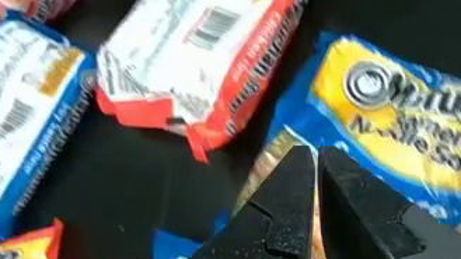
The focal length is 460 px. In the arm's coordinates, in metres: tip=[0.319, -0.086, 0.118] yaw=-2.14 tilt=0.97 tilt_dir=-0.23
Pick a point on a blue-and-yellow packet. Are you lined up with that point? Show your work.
Blue-and-yellow packet: pixel (450, 125)
Where the gripper would land if lowered straight down: (421, 254)
Gap right in the image ≈ 0.025 m
Gap up in the image ≈ 0.044 m
Image right, in the arm's axes = (cos(yaw), sin(yaw)) = (cos(-2.14), sin(-2.14)) = (-0.539, -0.842)
Image up, in the arm's axes = (-sin(yaw), cos(yaw)) = (0.842, -0.539)
Move = gap right × image right + gap up × image up = 0.025 × (-0.539, -0.842) + 0.044 × (0.842, -0.539) = (0.024, -0.045) m
New position = tip + move = (0.319, -0.086) + (0.024, -0.045) = (0.343, -0.131) m
Distance to move = √(0.024² + (-0.045)²) = 0.051 m
Lined up (within 0.02 m)? 0.051 ≥ 0.02, so no
